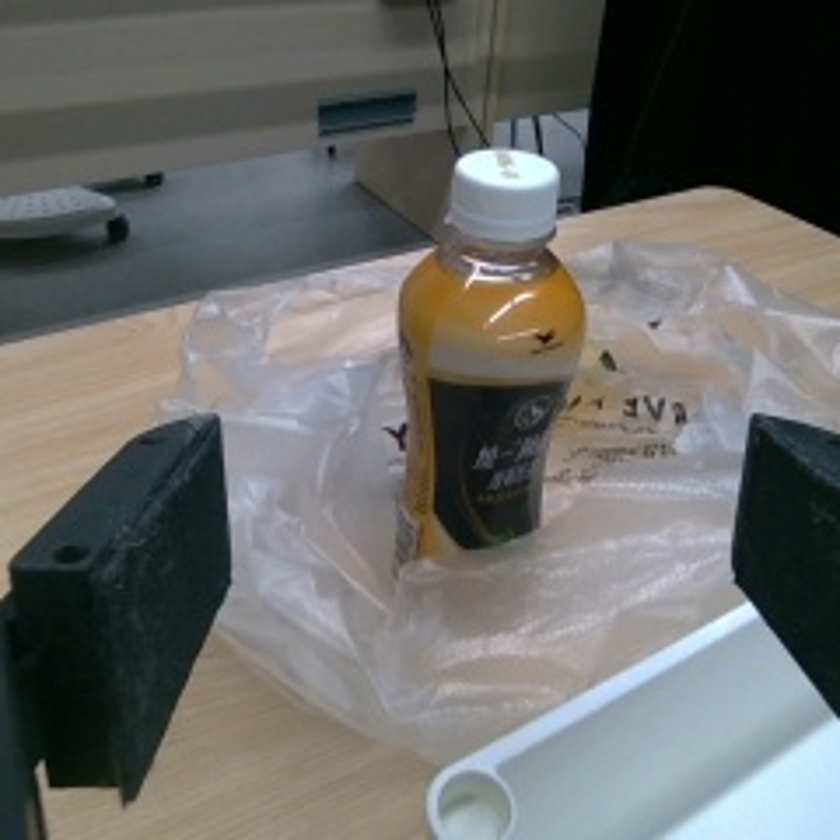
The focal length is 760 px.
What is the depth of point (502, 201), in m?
0.203
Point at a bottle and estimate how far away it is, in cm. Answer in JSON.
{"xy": [495, 369], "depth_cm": 22.0}
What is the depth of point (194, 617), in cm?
8.8
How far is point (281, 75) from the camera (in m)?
1.371
